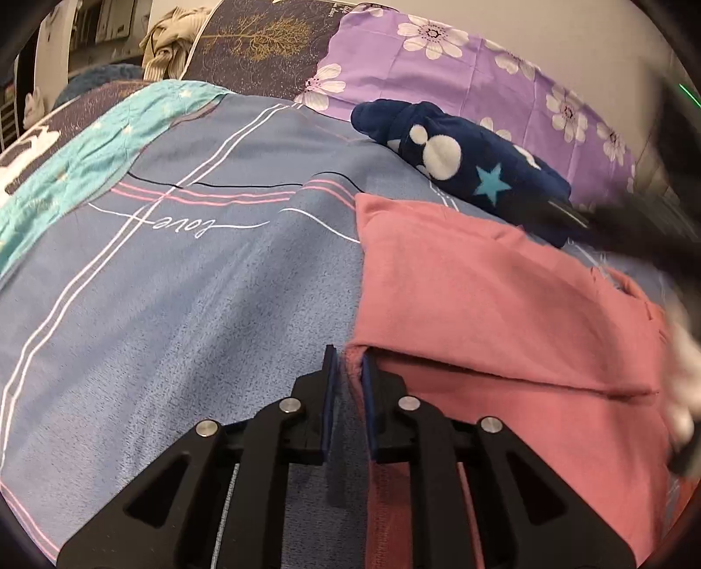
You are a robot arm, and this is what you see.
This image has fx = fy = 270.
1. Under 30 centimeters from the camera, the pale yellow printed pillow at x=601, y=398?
I can't spot any pale yellow printed pillow.
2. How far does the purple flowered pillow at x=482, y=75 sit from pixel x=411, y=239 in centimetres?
88.6 centimeters.
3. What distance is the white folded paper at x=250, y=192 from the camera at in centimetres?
I can't see the white folded paper here.
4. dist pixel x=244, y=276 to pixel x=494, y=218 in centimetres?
30.6 centimeters.
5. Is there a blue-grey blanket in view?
Yep.
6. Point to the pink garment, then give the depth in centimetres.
x=504, y=307, 15.4 centimeters
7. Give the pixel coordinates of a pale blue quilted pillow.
No pale blue quilted pillow in view, so I can't say.
